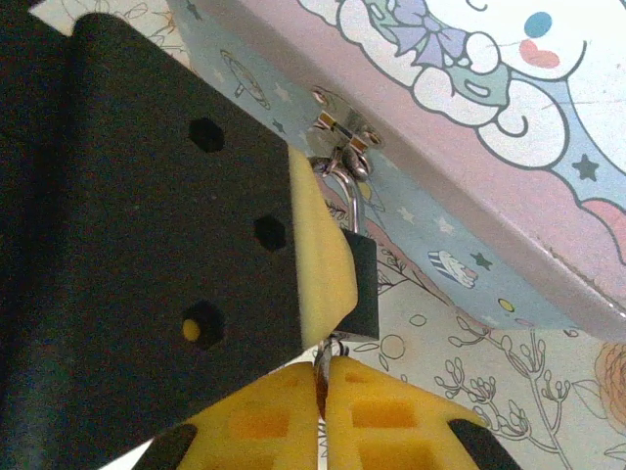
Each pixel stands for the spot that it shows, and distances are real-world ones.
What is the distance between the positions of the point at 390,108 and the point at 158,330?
68mm

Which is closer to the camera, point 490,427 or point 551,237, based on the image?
point 551,237

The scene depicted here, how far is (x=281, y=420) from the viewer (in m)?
0.071

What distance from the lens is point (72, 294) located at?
0.037 m

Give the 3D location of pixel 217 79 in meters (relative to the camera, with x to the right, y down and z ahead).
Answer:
(-0.036, -0.057, 0.141)

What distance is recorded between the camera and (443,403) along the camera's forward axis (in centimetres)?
6.8

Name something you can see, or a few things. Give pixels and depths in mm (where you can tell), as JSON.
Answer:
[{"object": "padlock", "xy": [360, 287]}, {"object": "key", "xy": [320, 365], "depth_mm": 86}]

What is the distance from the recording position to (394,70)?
88 millimetres

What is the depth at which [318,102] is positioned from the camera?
10.1 centimetres

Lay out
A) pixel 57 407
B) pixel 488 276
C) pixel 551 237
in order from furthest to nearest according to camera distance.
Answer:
pixel 488 276
pixel 551 237
pixel 57 407

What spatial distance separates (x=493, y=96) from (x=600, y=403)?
0.417 ft

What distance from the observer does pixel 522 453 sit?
0.135 metres

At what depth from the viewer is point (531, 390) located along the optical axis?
0.461 ft

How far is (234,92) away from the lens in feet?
0.460

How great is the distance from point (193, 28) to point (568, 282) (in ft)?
0.416

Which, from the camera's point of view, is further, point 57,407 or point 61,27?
point 61,27

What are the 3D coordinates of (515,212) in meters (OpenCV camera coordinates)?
(0.043, -0.005, 0.081)

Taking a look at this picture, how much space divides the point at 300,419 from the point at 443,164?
5.9 cm
